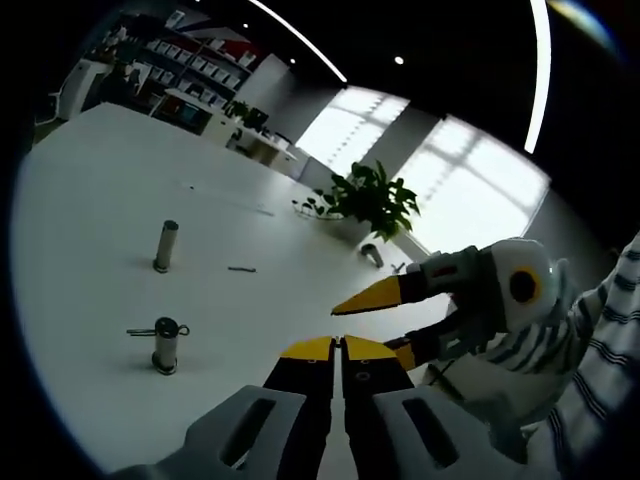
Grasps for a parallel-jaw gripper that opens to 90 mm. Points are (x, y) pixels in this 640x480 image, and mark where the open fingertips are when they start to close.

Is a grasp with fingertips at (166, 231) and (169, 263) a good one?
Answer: Yes

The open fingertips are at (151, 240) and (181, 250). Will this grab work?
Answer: Yes

